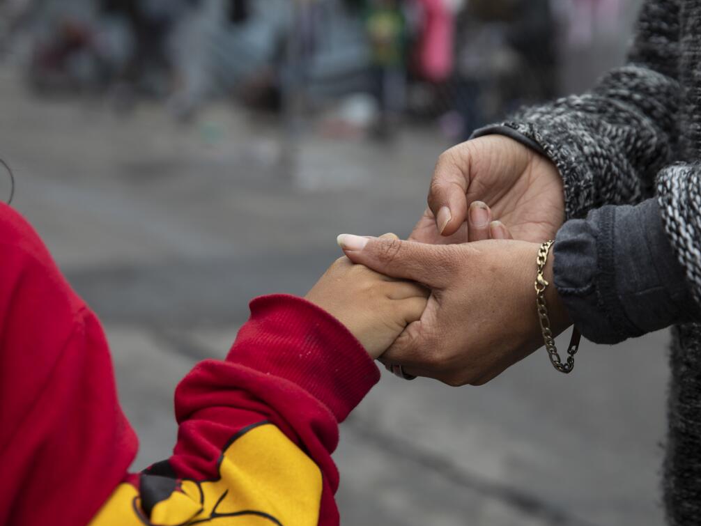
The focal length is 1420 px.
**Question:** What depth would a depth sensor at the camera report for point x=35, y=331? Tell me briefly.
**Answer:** Roughly 0.695 metres from the viewpoint.

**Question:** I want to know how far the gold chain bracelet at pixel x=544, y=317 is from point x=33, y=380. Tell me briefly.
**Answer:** Just about 0.300 metres.

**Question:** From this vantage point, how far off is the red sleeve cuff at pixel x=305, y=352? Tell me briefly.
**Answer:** About 0.779 metres from the camera.

